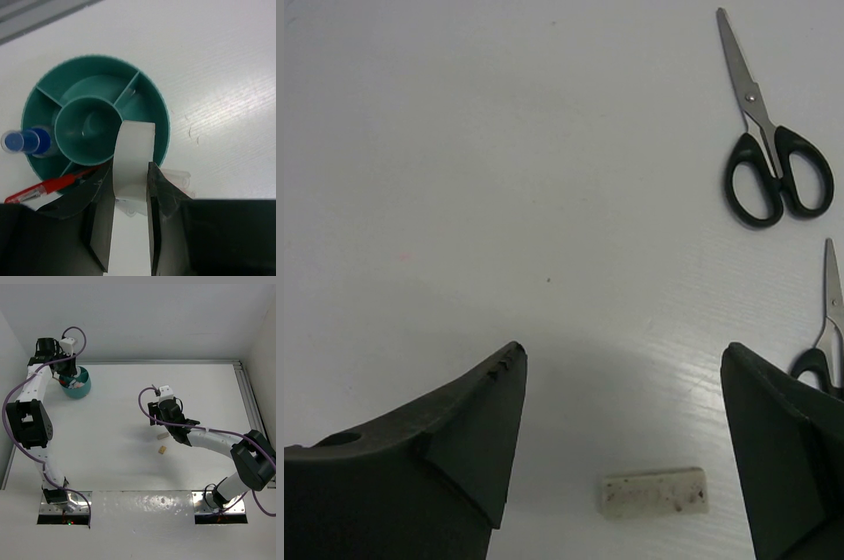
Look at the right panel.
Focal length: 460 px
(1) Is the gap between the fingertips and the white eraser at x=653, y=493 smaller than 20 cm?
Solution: Yes.
